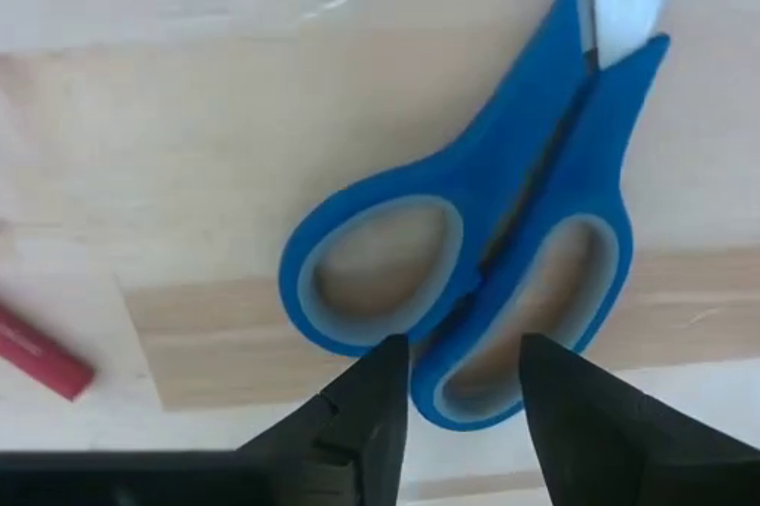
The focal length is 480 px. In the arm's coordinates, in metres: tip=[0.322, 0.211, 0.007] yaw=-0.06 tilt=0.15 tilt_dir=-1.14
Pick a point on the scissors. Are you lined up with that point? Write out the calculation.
Scissors: pixel (472, 267)
Spot straight below the gripper: (458, 323)
Offset right in the picture ≈ 0.003 m
Offset up in the picture ≈ 0.015 m
Picture right, in the arm's axes = (cos(yaw), sin(yaw)) = (cos(-0.06), sin(-0.06)) = (0.998, -0.060)
Picture up, in the arm's axes = (-sin(yaw), cos(yaw)) = (0.060, 0.998)
Move = offset right · picture right + offset up · picture up = 0.003 · (0.998, -0.060) + 0.015 · (0.060, 0.998) = (0.004, 0.015) m
Goal = tip + move = (0.322, 0.211) + (0.004, 0.015) = (0.326, 0.226) m
Length of the move = √(0.004² + 0.015²) = 0.016 m
Lined up (within 0.02 m)? 0.016 < 0.02, so yes
